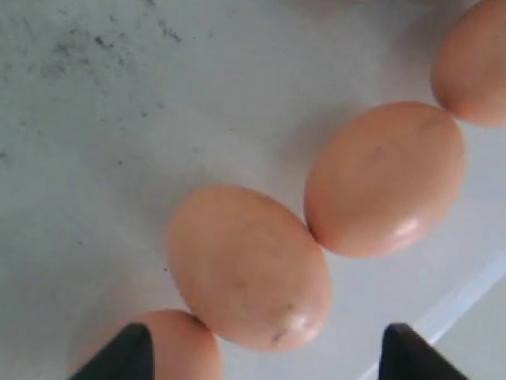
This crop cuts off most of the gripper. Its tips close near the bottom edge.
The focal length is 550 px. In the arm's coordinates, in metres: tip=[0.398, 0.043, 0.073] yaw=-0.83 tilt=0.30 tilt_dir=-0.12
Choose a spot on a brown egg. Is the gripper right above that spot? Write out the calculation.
Brown egg: pixel (386, 178)
Spot straight below the gripper: (243, 312)
Error right in the image ≈ 0.043 m
Error up in the image ≈ 0.037 m
Image right, in the arm's axes = (cos(yaw), sin(yaw)) = (cos(-0.83), sin(-0.83)) = (0.675, -0.738)
Image up, in the arm's axes = (-sin(yaw), cos(yaw)) = (0.738, 0.675)
Move = error right * image right + error up * image up = 0.043 * (0.675, -0.738) + 0.037 * (0.738, 0.675) = (0.056, -0.007) m
Target = tip + move = (0.398, 0.043) + (0.056, -0.007) = (0.454, 0.036) m
Length of the move = sqrt(0.056^2 + (-0.007)^2) = 0.056 m
Lined up (within 0.02 m)? 0.056 >= 0.02, so no
